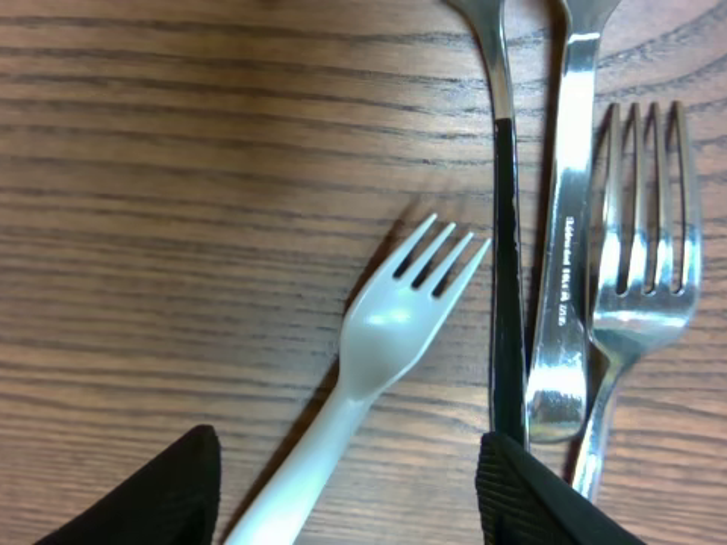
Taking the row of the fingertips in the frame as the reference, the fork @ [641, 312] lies above it.
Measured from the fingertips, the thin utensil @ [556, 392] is 8 cm away.
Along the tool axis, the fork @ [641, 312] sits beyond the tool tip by 4 cm.
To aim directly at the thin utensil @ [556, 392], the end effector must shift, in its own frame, down.
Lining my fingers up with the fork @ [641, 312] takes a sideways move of 8 cm right.
